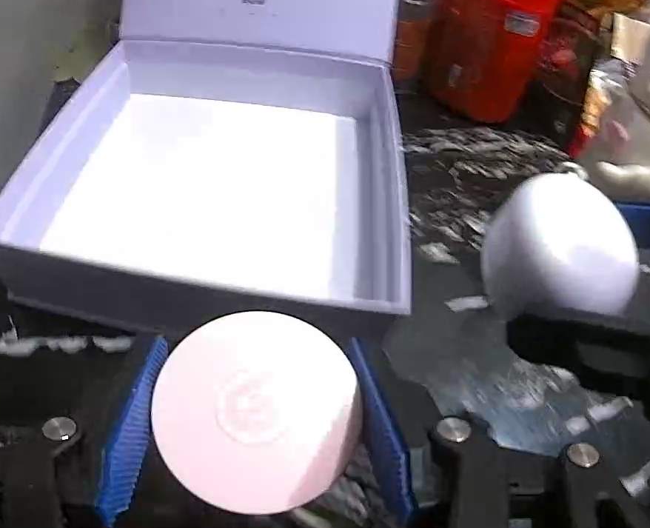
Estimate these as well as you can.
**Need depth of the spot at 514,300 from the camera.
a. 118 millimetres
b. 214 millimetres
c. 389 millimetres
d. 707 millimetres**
a.

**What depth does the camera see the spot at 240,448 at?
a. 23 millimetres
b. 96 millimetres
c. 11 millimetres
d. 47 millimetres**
b.

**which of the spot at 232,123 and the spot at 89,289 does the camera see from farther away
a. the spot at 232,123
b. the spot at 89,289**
a.

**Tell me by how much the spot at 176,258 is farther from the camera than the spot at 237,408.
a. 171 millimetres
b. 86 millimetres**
a.

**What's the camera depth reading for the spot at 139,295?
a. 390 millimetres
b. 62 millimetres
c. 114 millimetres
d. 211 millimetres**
d.

